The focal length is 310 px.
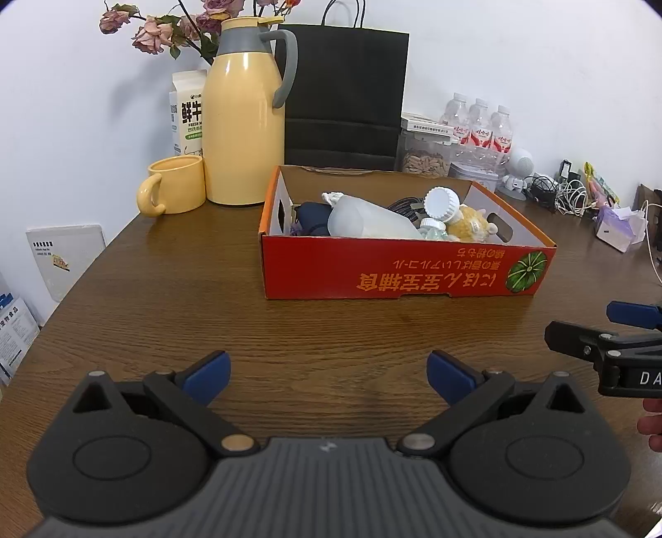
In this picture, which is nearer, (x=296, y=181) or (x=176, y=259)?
(x=176, y=259)

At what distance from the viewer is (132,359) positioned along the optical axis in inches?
8.57

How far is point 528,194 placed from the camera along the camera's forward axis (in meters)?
0.697

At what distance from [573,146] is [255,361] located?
1.013m

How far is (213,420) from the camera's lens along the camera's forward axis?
66 millimetres

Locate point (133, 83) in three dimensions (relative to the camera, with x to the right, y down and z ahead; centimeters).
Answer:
(-48.6, -47.8, 53.8)

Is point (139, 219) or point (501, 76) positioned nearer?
point (139, 219)

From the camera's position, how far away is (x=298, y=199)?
468mm

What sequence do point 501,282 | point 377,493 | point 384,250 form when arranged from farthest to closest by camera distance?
1. point 501,282
2. point 384,250
3. point 377,493

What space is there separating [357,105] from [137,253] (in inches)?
18.25

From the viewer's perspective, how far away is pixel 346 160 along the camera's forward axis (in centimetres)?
58.9

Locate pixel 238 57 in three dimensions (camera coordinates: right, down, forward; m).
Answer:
(-0.136, -0.325, 0.361)

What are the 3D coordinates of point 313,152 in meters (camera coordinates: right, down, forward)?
(-0.032, -0.245, 0.579)

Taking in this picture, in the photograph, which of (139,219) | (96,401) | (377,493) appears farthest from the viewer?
(139,219)

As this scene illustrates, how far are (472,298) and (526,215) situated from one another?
1.374 ft

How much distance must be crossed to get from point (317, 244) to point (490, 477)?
0.227m

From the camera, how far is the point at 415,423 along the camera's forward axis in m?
0.194

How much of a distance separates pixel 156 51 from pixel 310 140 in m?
0.348

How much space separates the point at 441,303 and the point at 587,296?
263 mm

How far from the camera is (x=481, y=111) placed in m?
0.606

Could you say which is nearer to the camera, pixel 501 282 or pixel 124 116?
pixel 501 282

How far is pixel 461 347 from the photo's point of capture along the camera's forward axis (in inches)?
10.08

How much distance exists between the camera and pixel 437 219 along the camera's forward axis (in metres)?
0.330
